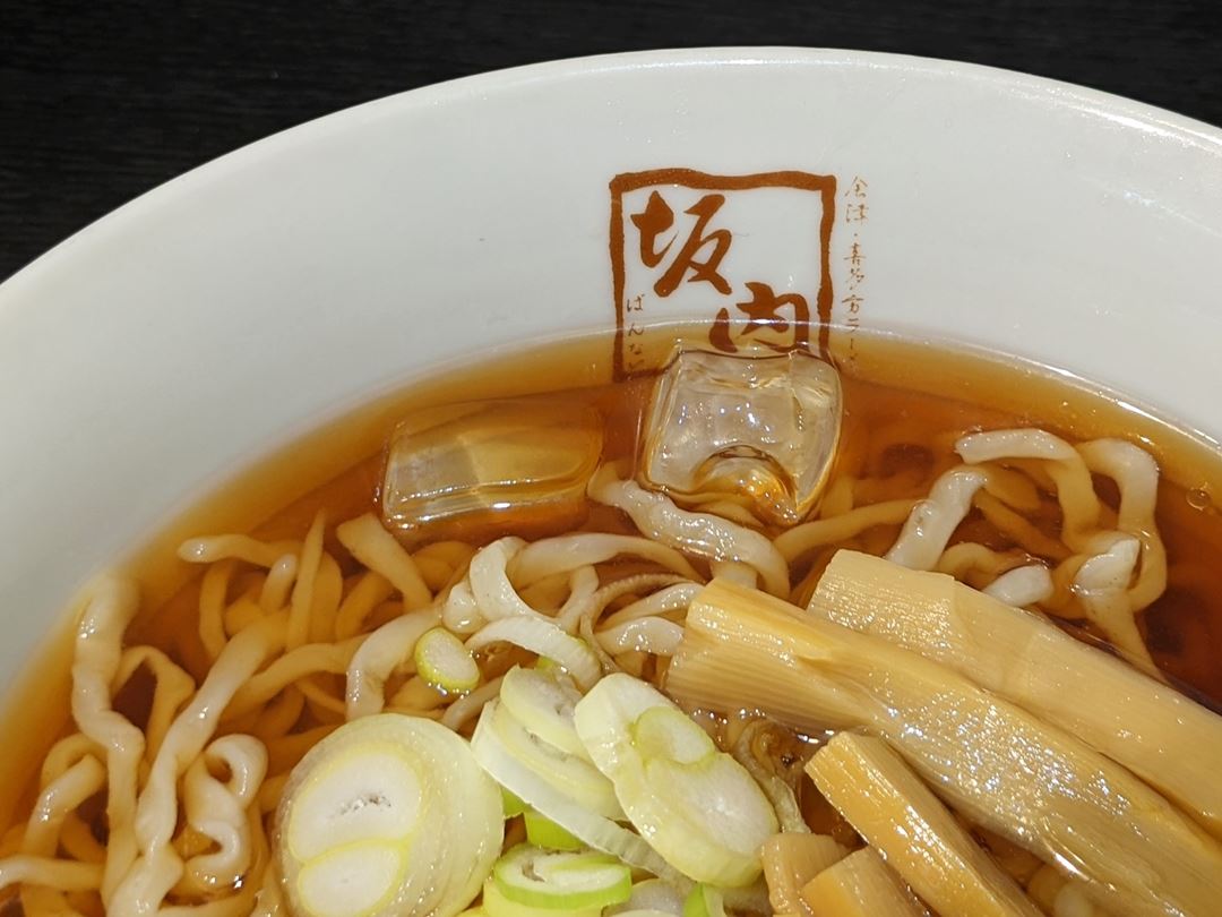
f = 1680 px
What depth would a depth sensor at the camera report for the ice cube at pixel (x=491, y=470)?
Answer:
Maybe 22.5 centimeters.
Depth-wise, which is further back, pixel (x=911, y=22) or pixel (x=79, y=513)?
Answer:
Pixel (x=911, y=22), it's more distant.
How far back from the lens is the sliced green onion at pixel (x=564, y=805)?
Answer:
Looks like 19.0 centimeters.
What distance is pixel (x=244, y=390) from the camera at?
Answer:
22.2 centimeters, roughly.
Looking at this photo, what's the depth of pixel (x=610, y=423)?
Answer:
About 23.3 centimeters from the camera.
